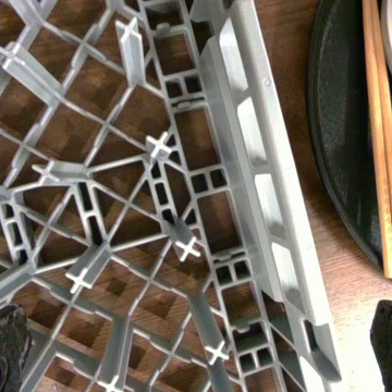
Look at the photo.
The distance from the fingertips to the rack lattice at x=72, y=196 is 0.178 meters.
